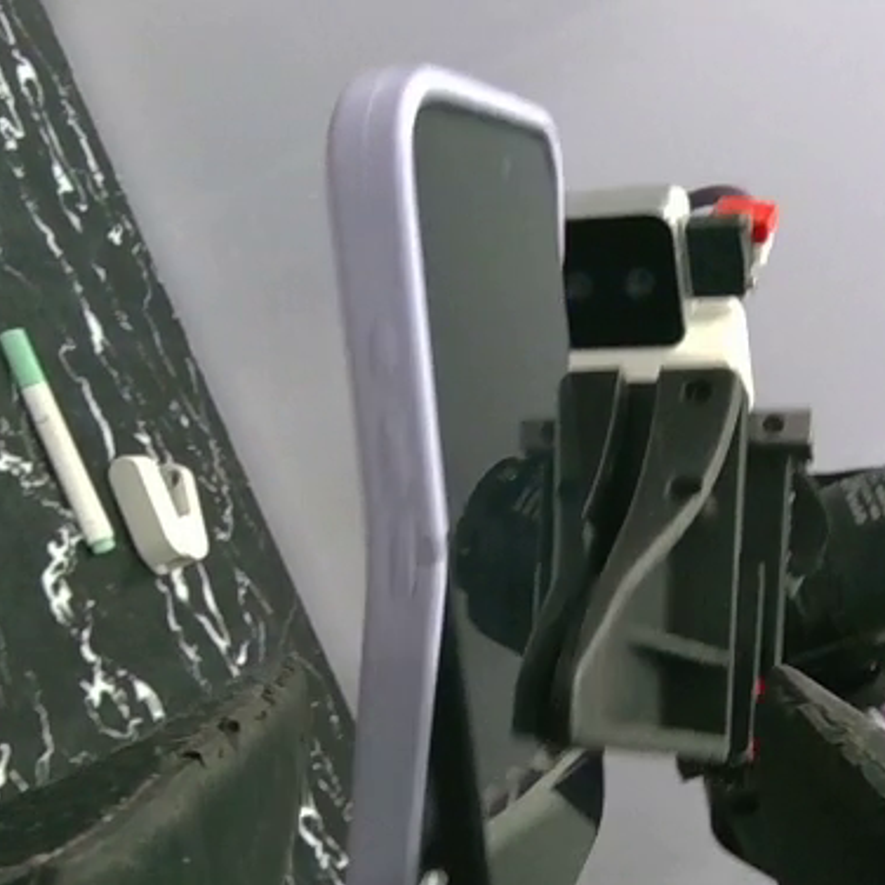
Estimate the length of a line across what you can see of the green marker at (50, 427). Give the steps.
Physical span ≈ 12.4 cm
Endpoints: (7, 329), (106, 551)
Span in the image = √((106 − 7)² + (551 − 329)²) = 243 px
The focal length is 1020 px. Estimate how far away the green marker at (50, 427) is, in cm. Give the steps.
Distance from the camera = focal length × physical span / span in the image = 1020 × 12.4 / 243 = 52.0 cm
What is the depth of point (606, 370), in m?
0.270
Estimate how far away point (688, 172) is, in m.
0.685
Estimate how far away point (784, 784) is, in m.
0.131
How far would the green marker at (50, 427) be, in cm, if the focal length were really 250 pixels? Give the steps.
Distance from the camera = focal length × physical span / span in the image = 250 × 12.4 / 243 = 12.8 cm
